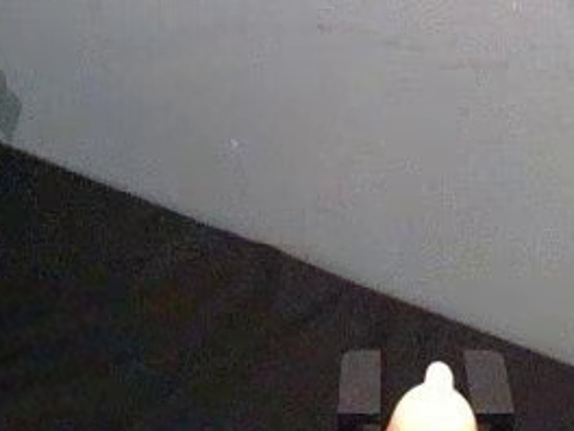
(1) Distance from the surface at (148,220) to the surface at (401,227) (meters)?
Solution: They're about 0.243 meters apart.
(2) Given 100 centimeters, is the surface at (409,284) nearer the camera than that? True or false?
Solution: True
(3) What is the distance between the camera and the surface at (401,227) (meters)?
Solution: 0.555 meters from the camera.
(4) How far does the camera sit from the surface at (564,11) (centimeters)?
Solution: Around 40.9 centimeters.
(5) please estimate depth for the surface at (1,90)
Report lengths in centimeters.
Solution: Roughly 86.4 centimeters.
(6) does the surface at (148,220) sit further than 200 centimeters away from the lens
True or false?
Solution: False
